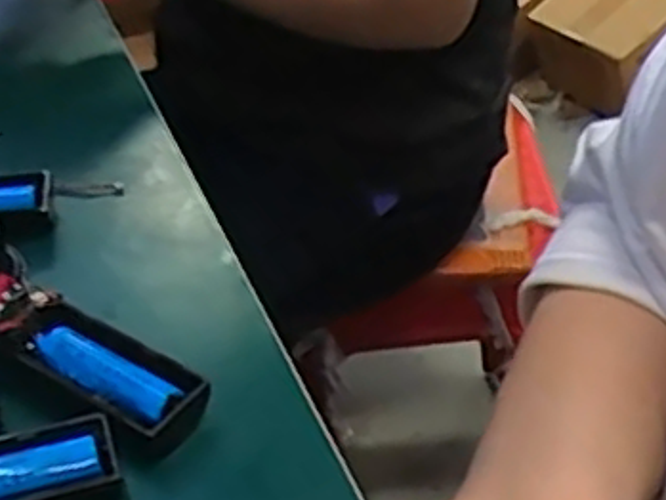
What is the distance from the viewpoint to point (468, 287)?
92.5 cm

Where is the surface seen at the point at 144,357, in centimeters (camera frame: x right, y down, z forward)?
(-7.8, 4.5, 45.0)

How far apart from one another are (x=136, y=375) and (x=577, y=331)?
0.586 feet

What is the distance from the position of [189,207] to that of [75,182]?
0.226 feet

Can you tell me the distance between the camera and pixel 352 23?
26.30 inches

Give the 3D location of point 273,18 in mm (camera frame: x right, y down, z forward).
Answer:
(-37, -145, 676)

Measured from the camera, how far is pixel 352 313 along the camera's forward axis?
2.911 ft

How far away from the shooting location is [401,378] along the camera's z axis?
143.4 cm

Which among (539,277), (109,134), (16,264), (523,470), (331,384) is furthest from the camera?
(331,384)

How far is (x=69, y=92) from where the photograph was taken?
659mm

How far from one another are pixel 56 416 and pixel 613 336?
0.717 ft

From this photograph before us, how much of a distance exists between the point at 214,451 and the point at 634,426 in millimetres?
180

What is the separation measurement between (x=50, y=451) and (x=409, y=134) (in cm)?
44.2

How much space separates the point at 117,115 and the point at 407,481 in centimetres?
82.8

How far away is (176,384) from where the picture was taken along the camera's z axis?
0.444 m

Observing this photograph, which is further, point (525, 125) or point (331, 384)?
point (525, 125)

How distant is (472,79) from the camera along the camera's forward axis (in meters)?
0.817

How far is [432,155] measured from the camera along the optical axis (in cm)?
81.1

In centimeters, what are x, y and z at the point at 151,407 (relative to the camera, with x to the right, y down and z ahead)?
(-7.2, 6.3, 43.5)

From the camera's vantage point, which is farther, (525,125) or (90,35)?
(525,125)

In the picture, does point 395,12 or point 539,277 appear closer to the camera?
point 539,277

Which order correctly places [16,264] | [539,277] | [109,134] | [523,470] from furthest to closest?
[109,134] → [16,264] → [539,277] → [523,470]

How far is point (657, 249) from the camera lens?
1.273 ft
